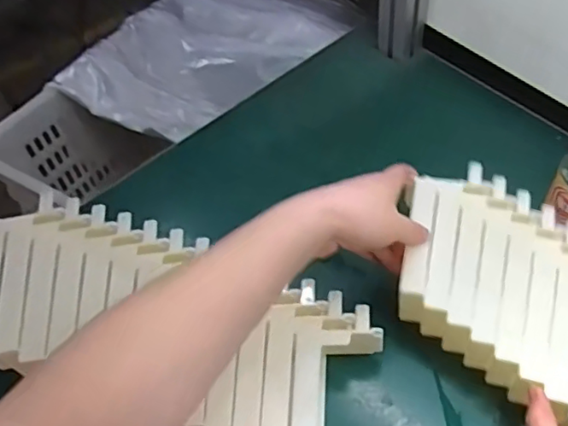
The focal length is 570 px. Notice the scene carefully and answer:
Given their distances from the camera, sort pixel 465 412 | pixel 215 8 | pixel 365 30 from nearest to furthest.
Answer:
pixel 465 412, pixel 365 30, pixel 215 8

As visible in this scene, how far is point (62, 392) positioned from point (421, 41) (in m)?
0.586

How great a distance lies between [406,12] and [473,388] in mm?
435

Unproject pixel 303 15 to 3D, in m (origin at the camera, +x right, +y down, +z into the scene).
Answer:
(0.042, -0.323, 1.017)

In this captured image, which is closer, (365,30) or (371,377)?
(371,377)

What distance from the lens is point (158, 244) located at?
0.521m

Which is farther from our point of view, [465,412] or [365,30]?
[365,30]

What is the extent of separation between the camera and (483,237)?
1.528 ft

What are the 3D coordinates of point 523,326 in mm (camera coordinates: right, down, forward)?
(187, 88, 413)

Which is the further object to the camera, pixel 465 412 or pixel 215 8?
pixel 215 8

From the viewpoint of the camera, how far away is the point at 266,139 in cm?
62.9

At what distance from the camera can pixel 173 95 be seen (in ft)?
3.261

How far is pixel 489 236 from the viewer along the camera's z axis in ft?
1.527

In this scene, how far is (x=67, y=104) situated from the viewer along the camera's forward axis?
979 mm

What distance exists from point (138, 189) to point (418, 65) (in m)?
0.369

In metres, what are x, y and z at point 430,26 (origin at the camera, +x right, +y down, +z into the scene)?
(0.181, -0.223, 0.706)

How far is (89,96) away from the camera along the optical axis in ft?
3.143

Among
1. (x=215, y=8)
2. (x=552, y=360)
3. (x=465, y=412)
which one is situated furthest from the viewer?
(x=215, y=8)

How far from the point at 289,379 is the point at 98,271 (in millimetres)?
191

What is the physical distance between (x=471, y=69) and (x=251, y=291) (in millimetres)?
483

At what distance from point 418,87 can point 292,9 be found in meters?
0.402

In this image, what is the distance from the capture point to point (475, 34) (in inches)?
26.12

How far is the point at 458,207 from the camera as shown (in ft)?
1.594
